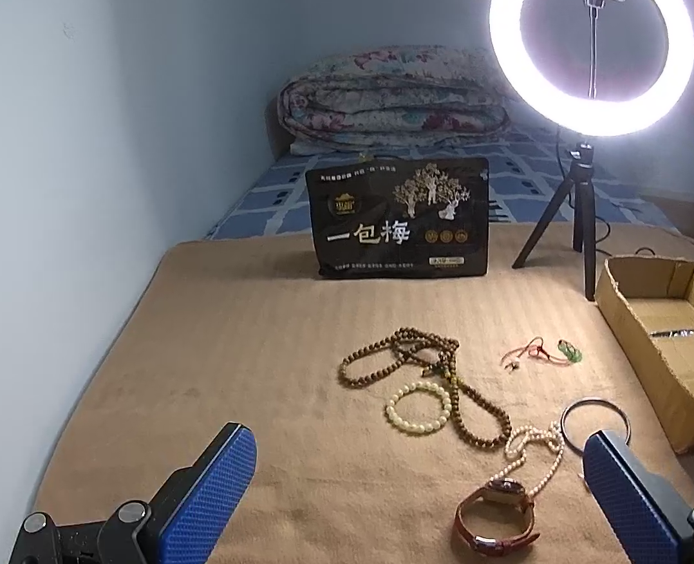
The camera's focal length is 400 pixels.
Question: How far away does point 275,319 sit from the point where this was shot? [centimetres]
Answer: It's about 49.0 centimetres away.

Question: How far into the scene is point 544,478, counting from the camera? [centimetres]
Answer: Maybe 26.2 centimetres.

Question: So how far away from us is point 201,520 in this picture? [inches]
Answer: The depth is 3.0 inches.

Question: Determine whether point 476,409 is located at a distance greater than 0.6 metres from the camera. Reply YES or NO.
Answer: NO

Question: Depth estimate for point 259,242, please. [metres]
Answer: Roughly 0.672 metres.

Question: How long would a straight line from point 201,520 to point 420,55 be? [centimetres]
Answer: roughly 125.0 centimetres

